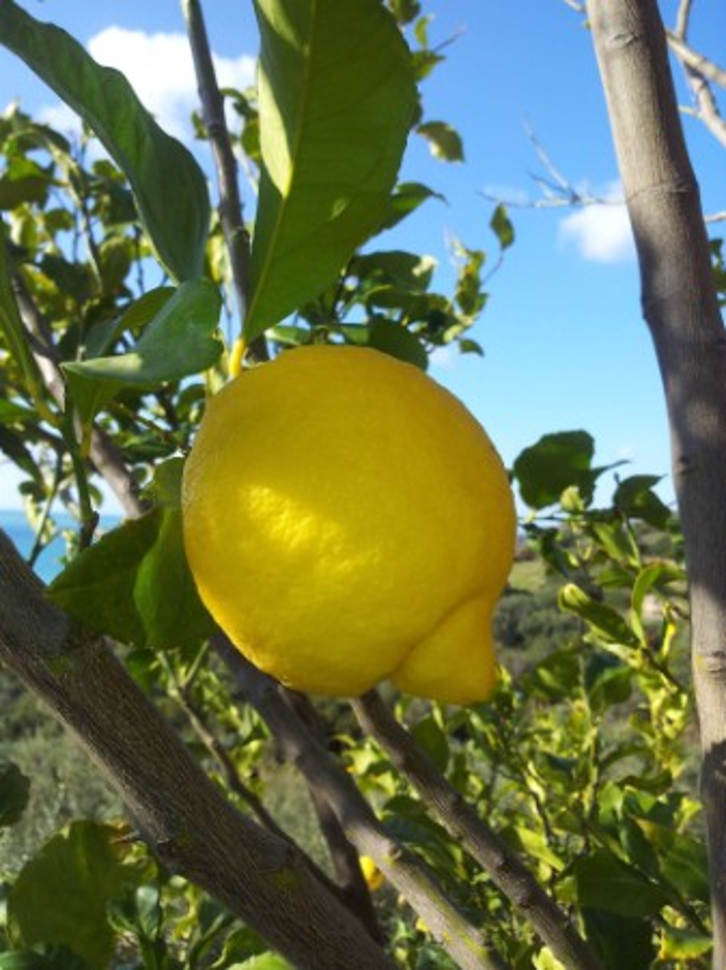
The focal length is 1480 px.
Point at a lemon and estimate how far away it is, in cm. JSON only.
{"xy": [352, 527], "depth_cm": 32.6}
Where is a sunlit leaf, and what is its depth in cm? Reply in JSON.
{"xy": [136, 583], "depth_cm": 35.4}
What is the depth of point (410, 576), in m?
0.326
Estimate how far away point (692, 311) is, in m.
0.437
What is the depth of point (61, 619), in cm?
32.3
